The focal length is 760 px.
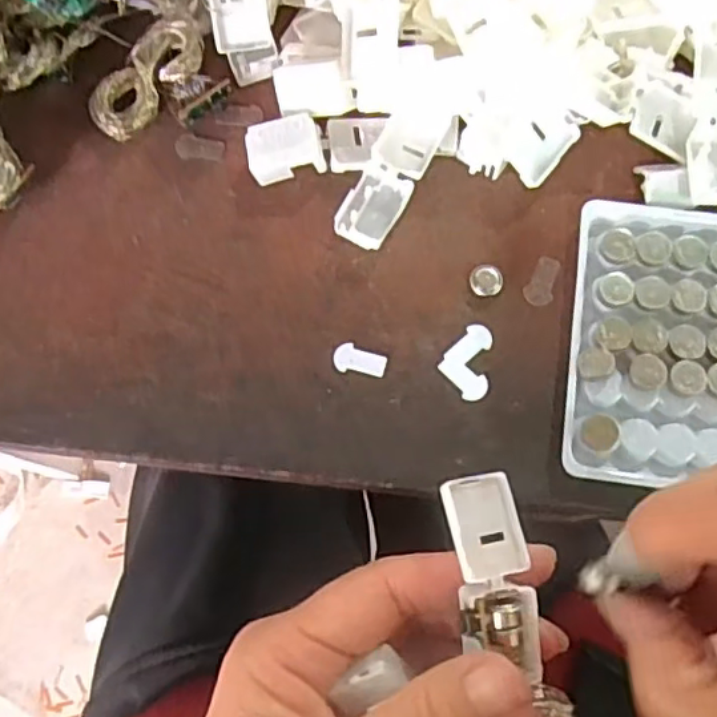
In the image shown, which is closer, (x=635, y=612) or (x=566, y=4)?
(x=635, y=612)

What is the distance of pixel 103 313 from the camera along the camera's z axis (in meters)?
0.259

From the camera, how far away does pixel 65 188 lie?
10.69 inches

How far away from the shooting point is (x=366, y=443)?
245 millimetres

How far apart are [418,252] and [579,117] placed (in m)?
0.073

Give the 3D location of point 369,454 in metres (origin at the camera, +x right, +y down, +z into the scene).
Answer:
(0.003, 0.031, 0.244)

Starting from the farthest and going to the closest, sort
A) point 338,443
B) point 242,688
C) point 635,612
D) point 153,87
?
point 153,87 > point 338,443 > point 242,688 > point 635,612

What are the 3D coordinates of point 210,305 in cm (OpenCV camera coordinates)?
(-5.0, -1.8, 25.8)

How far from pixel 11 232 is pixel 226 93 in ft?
0.298

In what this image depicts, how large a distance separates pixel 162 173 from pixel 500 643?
7.60 inches

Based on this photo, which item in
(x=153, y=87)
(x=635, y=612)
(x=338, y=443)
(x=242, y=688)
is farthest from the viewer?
(x=153, y=87)

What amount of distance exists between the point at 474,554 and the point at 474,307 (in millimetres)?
89

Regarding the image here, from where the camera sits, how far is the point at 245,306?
25.8 cm

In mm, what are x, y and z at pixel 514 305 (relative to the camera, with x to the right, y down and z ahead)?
(53, -18, 256)

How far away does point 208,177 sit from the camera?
27.3 cm

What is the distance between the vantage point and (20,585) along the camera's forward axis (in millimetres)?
935

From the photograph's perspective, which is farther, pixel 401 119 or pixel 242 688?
pixel 401 119

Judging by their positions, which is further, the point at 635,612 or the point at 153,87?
the point at 153,87

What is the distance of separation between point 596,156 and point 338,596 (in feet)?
0.571

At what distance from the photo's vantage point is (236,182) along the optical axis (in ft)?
0.894

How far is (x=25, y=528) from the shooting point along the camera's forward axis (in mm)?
944

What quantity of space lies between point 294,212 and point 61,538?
81.8cm

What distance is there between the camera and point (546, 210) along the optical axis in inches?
10.39
